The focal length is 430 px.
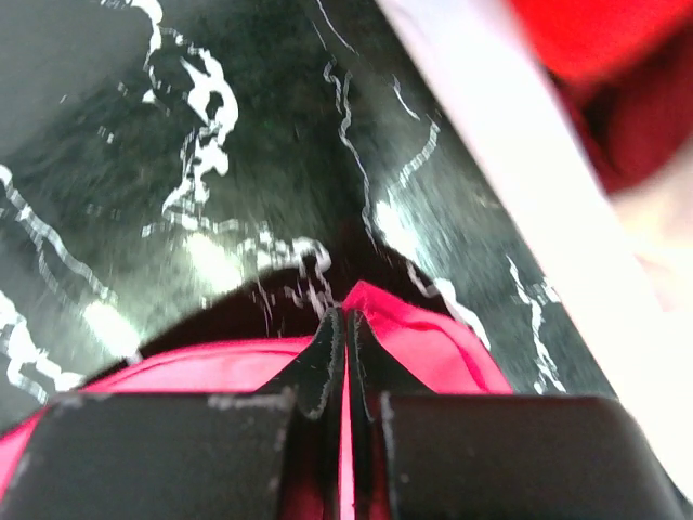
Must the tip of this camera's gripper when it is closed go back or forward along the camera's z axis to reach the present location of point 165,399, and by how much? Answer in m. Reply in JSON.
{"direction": "back", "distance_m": 0.115}

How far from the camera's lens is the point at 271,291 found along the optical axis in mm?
189

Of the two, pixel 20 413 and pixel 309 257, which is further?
pixel 20 413

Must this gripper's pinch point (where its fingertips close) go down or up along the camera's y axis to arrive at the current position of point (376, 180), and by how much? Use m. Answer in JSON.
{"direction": "up", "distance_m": 0.053}

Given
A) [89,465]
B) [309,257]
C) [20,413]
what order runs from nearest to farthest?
1. [89,465]
2. [309,257]
3. [20,413]

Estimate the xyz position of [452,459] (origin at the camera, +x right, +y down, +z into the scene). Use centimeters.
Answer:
(0.7, 1.4, 3.1)

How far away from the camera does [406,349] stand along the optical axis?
19.8cm

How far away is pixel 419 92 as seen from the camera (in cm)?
15.8

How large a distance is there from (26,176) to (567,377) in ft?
0.862

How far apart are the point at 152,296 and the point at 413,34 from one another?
0.491ft

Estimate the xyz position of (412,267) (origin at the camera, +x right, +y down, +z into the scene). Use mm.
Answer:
(27, 1, 188)

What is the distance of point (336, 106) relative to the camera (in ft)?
0.521

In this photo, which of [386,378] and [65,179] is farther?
[65,179]

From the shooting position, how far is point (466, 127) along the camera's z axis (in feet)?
0.521

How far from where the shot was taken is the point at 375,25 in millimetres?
148

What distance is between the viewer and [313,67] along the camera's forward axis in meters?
0.153

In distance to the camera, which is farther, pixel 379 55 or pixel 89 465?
pixel 379 55

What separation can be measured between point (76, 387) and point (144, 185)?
11.0 cm

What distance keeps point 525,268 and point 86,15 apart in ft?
0.642

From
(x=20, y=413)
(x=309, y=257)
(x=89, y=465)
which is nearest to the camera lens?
(x=89, y=465)

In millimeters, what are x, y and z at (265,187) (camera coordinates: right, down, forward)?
(-34, -31, 169)

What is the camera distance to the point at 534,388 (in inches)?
8.74

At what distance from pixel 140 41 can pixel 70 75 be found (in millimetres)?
28

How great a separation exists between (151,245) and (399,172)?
0.107 meters

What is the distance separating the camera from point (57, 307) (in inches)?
7.26

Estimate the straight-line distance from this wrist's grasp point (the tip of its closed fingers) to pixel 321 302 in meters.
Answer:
0.045

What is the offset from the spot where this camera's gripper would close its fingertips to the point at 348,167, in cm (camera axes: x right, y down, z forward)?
(0.1, -5.8, 1.9)
